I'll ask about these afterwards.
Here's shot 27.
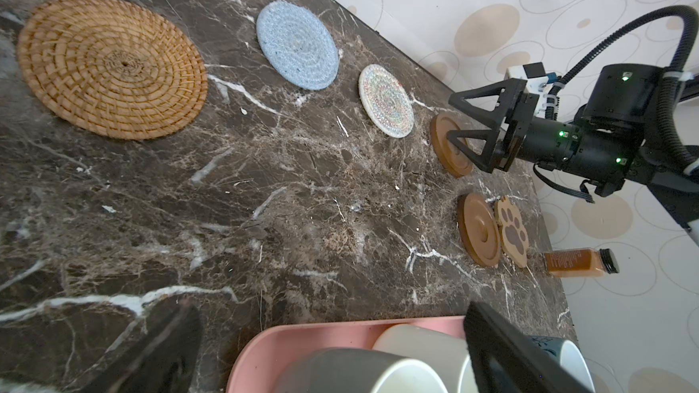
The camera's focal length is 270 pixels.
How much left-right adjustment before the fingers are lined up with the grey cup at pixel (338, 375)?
right 0.4 cm
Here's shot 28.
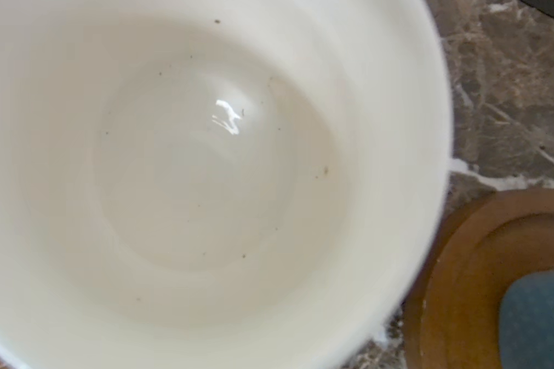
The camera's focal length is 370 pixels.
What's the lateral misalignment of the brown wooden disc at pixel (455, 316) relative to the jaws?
right 8.8 cm
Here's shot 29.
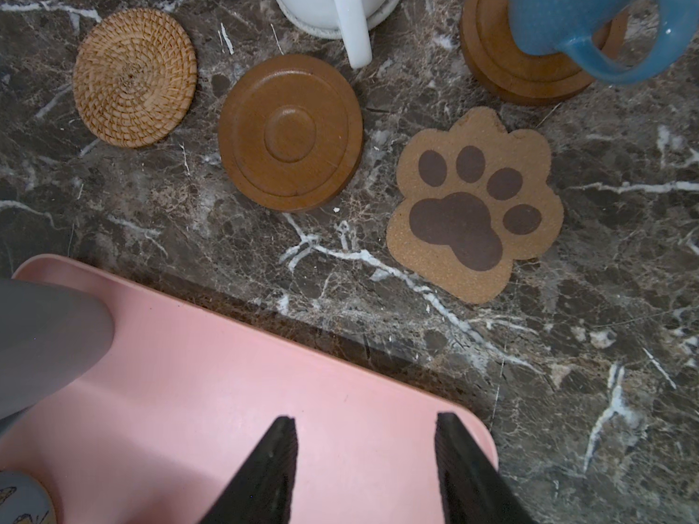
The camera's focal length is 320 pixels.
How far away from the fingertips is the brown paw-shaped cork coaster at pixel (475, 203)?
16.8 cm
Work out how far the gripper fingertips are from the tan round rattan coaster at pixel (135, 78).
30.2 cm
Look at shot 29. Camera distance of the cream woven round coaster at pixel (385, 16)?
23.3 cm
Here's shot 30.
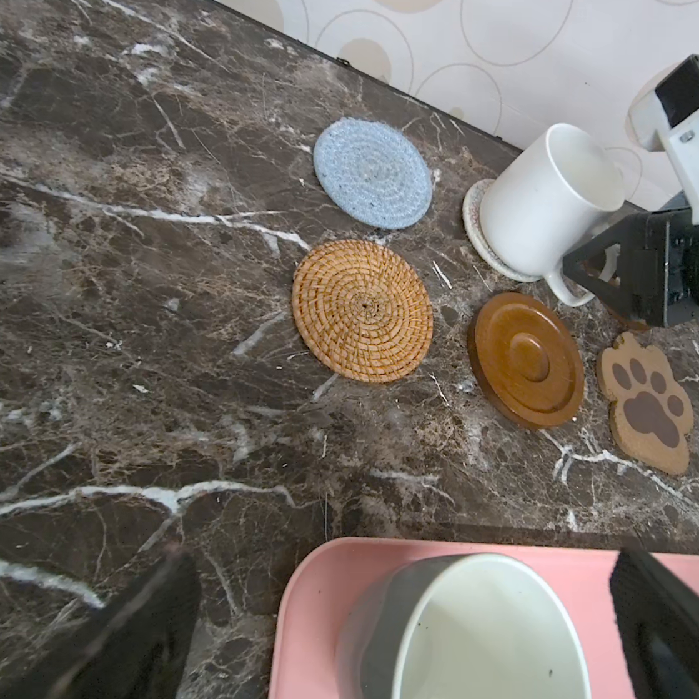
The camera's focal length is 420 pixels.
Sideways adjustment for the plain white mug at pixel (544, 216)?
right 11.1 cm
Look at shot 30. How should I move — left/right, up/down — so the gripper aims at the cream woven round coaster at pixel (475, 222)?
right 6.7 cm, up 0.3 cm
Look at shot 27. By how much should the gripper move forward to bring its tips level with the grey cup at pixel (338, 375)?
2.2 cm
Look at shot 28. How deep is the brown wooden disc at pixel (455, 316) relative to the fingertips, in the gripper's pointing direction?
3.6 cm
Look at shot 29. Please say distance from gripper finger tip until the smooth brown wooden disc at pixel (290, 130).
20.3 cm
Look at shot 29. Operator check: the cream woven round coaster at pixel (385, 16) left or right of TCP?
right
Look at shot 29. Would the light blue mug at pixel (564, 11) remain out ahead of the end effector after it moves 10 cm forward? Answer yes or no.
yes
